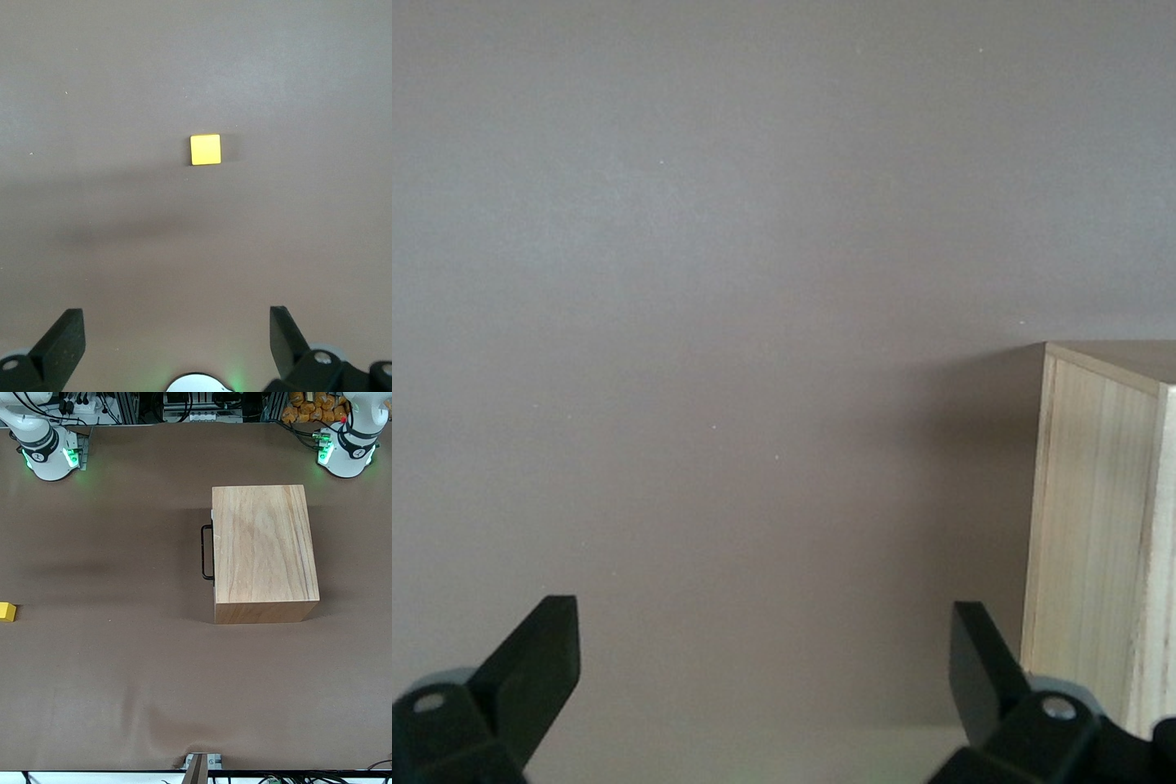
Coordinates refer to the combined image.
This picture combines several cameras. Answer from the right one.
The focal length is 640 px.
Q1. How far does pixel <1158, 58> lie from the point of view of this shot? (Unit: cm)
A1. 52.9

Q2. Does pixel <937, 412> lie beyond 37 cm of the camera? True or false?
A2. true

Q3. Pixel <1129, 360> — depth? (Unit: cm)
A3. 46.9

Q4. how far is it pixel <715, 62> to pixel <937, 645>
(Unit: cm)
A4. 59.8

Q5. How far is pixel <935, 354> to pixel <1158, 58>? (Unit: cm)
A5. 31.5

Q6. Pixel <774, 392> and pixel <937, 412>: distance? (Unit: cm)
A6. 15.7

